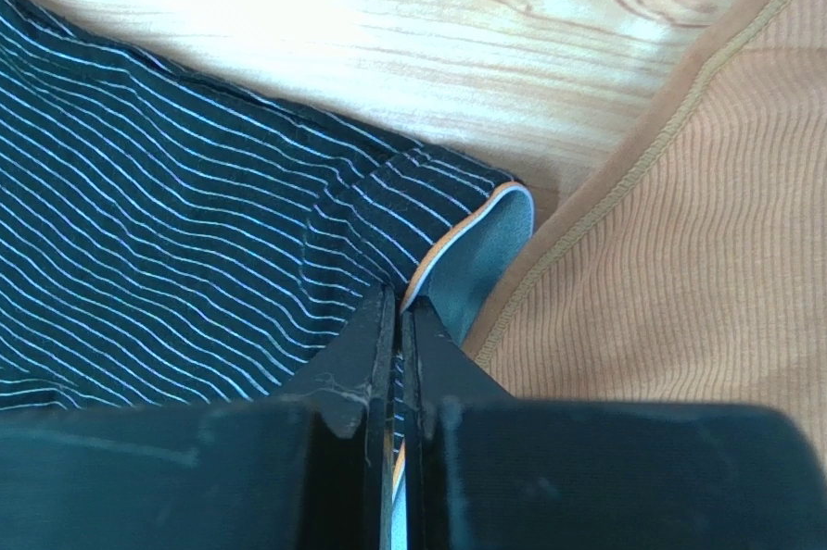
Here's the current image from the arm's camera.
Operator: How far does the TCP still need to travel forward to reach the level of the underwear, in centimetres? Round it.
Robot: 4 centimetres.
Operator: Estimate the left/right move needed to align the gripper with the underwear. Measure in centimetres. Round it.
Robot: Left: 9 centimetres.
